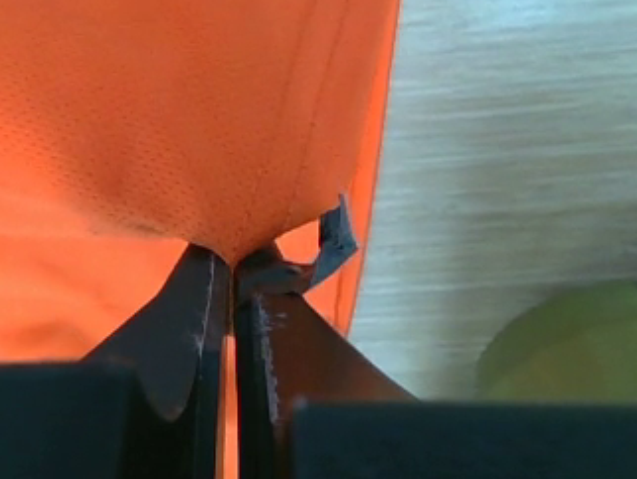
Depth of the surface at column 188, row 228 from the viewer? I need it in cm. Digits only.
15.6
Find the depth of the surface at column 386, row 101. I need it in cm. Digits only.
24.3
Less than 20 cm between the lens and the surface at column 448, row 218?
No.
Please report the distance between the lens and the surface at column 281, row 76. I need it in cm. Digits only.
16.8
